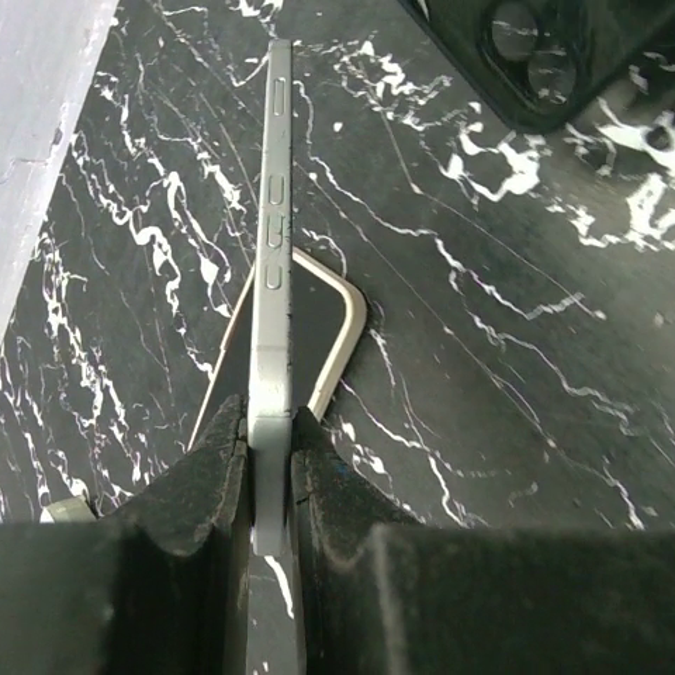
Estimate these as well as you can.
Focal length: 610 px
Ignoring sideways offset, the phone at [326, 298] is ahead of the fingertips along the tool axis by 11.4 cm.
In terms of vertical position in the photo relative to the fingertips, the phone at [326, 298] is further up.
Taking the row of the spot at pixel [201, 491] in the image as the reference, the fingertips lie above it.
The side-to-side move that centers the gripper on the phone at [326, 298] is 2.4 cm right.
